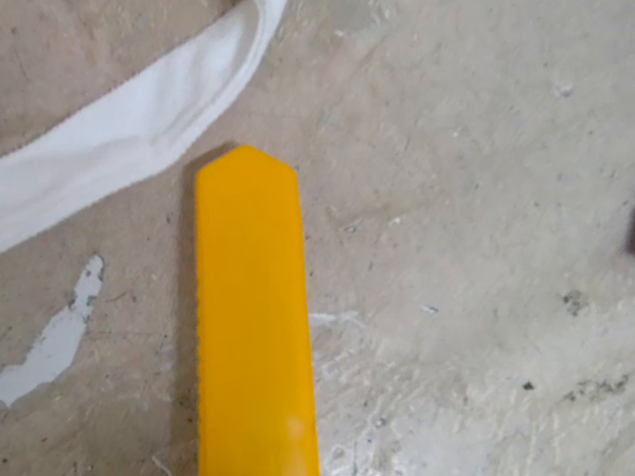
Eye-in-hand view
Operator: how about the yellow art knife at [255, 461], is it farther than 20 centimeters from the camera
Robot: nope
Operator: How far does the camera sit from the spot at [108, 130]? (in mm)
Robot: 126
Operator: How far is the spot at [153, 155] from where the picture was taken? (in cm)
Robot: 12.8
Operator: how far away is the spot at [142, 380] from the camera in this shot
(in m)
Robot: 0.119
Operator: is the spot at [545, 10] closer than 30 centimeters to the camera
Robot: yep
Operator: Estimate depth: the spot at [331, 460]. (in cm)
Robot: 12.9
